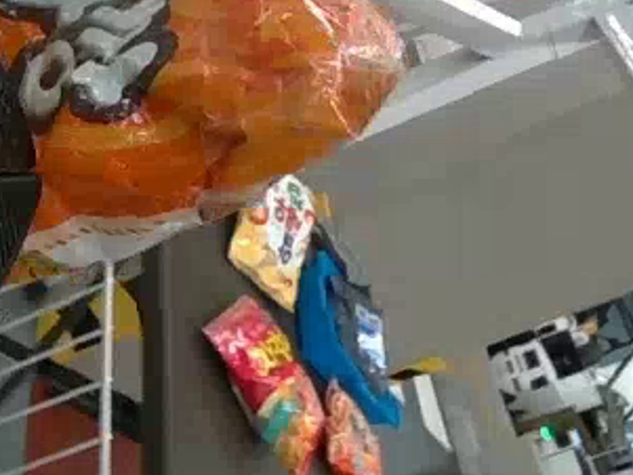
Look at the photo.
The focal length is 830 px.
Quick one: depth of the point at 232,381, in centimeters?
~112.8 centimeters.

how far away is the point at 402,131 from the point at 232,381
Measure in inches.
~30.7 inches.

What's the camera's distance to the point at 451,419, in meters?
~6.319 meters.

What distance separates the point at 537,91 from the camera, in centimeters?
~173.2 centimeters.

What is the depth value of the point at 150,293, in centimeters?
~108.4 centimeters.

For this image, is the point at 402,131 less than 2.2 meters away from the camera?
Yes.

